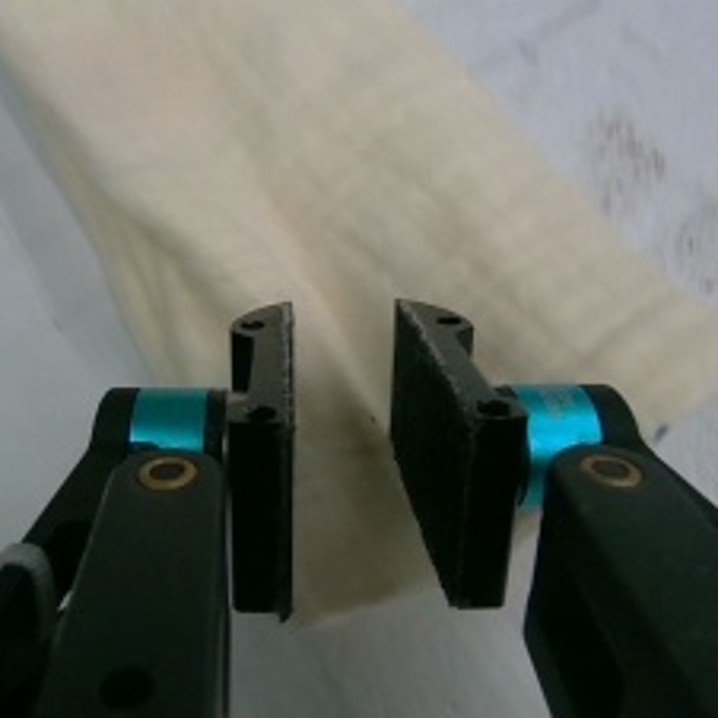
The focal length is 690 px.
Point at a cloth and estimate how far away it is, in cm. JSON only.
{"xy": [290, 163], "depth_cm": 14.0}
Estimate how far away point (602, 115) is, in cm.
14.6
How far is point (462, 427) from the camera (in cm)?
7.3
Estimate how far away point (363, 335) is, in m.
0.112
